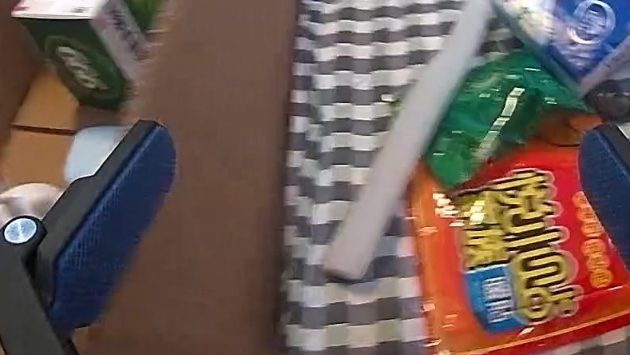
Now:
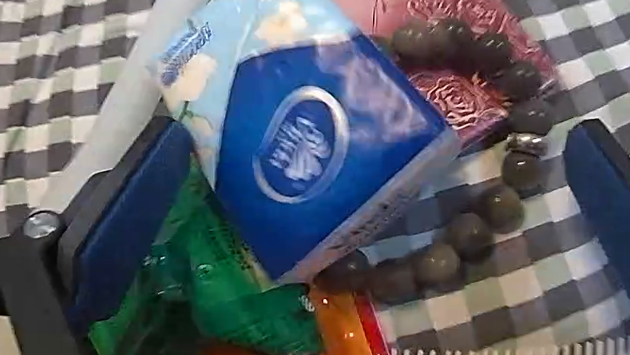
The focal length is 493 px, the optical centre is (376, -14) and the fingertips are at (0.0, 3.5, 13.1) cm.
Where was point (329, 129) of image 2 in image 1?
[605, 15]
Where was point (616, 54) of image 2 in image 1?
out of view
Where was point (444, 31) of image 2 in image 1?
out of view
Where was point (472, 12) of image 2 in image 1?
out of view
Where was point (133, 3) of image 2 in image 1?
out of view
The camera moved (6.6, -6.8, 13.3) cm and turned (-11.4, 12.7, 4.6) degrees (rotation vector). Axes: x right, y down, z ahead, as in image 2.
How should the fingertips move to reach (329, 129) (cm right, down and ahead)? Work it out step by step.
In image 1: (605, 15)
Lens distortion: large, but it mostly cancels out here
With the camera's turn undone = (605, 15) rotated by (11.4, -12.7, -4.6) degrees = (482, -96)
Disparity in y = -96 - 129 = -225 px
Pixels from centre = -96 - (-14) = -82 px
Depth = (focal length · move down - pixels from centre · move ahead) / disparity = (493 · (-6.8) - (-82) · 13.3) / (-225) = (-3352.4 - (-1090.6)) / (-225) = -2261.8 / (-225) = 10.1 cm
Right of the camera = (x - centre x) · depth / focal length = (329 - 376) · 10.1 / 493 = -1.0 cm
Down from the camera = (y - centre y) · depth / focal length = (129 - (-14)) · 10.1 / 493 = 2.9 cm
From the fingertips = (right, down, depth) - fingertips = (-1.0, 2.9, 10.1) - (0.0, 3.5, 13.1) = (-1.0, -0.6, -3.0) cm
If I closed now, would that point be between the fingertips? maybe
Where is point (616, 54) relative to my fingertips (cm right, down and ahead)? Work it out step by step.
In image 1: out of view, so can't triangulate
Depth ≈ 14.9 cm
Right of the camera ≈ 8.0 cm
Down from the camera ≈ 2.3 cm
From the fingertips = (right, down, depth) - fingertips = (8.0, 2.3, 14.9) - (0.0, 3.5, 13.1) = (8.0, -1.2, 1.8) cm
If I closed now, would that point be between the fingertips? no
